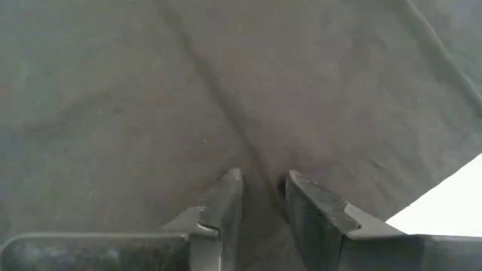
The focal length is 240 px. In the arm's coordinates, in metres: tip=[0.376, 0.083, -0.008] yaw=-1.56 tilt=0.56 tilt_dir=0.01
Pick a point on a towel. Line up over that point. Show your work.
Towel: pixel (151, 98)
Going straight down, the gripper lands at: (265, 178)
Gap right in the image ≈ -0.054 m
Gap up in the image ≈ 0.038 m
Image right, in the arm's axes = (cos(yaw), sin(yaw)) = (cos(-1.56), sin(-1.56)) = (0.011, -1.000)
Image up, in the arm's axes = (-sin(yaw), cos(yaw)) = (1.000, 0.011)
Move = gap right × image right + gap up × image up = -0.054 × (0.011, -1.000) + 0.038 × (1.000, 0.011) = (0.037, 0.054) m
Target = tip + move = (0.376, 0.083) + (0.037, 0.054) = (0.413, 0.137) m
Distance to move = √(0.037² + 0.054²) = 0.065 m
Already lined up (within 0.02 m)? 0.065 ≥ 0.02, so no
